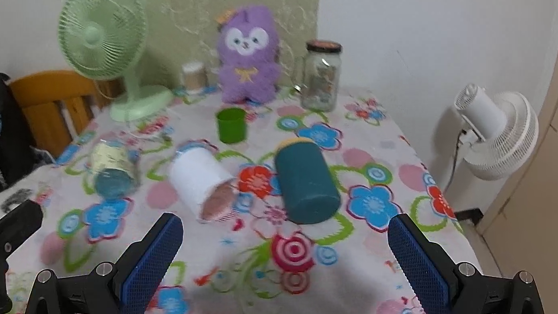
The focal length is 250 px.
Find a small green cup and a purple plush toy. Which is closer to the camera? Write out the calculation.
Small green cup: pixel (231, 123), depth ≈ 39.3 cm
Purple plush toy: pixel (247, 45), depth ≈ 49.0 cm
Depths: 39.3 < 49.0
Closer to the camera: small green cup
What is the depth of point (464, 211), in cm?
105.4
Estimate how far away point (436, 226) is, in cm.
27.4
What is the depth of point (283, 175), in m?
0.302
